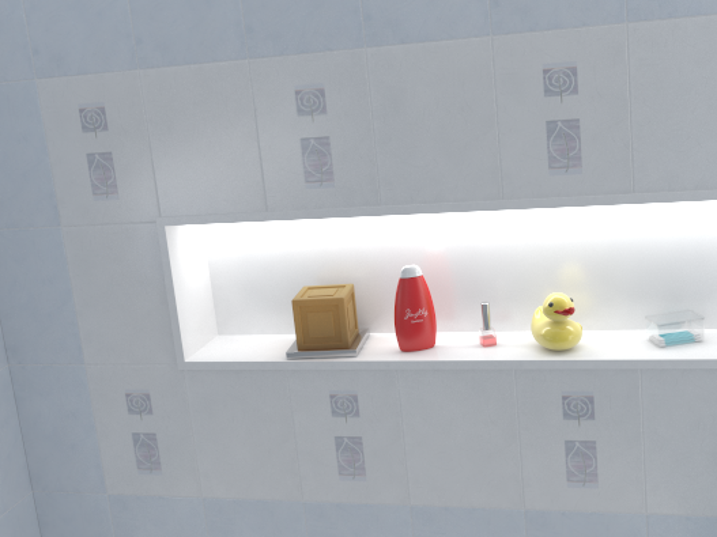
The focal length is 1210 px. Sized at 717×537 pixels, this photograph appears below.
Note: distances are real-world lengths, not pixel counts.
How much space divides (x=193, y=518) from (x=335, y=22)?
1208 millimetres

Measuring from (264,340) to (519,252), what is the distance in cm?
63

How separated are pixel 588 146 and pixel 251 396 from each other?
930mm

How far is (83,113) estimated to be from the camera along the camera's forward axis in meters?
2.64

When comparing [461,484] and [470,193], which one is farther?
[461,484]

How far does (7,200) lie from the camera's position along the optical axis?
2.76 m

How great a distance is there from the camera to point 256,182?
8.44 feet

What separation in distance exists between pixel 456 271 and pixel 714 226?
552 millimetres

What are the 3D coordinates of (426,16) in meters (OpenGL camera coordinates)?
(0.13, 0.49, -2.38)

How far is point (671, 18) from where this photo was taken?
7.42 feet

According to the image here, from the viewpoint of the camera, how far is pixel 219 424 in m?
2.75

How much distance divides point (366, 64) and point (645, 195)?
61 cm

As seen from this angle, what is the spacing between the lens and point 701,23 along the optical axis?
2248 mm

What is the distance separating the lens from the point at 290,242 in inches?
110

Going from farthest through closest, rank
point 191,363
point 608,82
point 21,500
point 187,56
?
point 21,500
point 191,363
point 187,56
point 608,82

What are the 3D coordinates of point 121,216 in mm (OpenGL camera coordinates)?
(-529, 115, -2684)

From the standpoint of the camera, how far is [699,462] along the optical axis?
96.7 inches

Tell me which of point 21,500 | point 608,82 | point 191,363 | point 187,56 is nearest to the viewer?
point 608,82

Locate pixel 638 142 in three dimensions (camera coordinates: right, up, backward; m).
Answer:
(0.53, 0.24, -2.33)

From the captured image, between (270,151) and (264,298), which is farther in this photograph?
(264,298)

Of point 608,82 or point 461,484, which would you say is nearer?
point 608,82

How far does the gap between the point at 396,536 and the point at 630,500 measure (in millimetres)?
524

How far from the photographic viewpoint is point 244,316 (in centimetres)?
288
